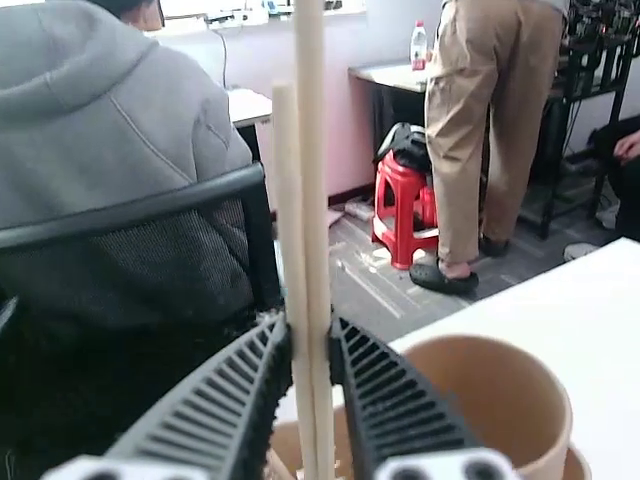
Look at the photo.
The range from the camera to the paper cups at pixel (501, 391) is 0.221m.
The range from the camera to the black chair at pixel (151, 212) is 0.434m.
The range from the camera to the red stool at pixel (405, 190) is 1.761m.
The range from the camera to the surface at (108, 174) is 0.589m.
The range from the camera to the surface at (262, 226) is 0.544m.
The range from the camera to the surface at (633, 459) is 0.347m.
